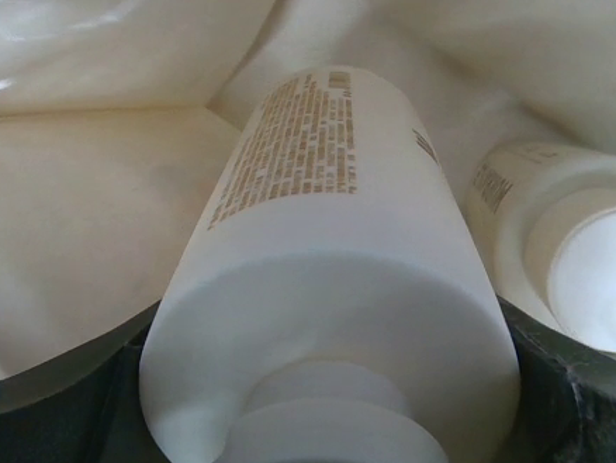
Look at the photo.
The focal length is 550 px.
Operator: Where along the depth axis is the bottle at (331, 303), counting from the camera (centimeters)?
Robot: Approximately 8.5 cm.
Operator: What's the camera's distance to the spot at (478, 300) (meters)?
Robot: Approximately 0.088 m.
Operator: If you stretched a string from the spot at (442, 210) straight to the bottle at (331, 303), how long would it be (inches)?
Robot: Approximately 1.5 in.
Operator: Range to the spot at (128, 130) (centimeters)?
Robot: Approximately 20.3 cm.
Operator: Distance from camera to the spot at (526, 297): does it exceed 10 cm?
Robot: Yep.
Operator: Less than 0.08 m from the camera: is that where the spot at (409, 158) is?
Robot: Nope.
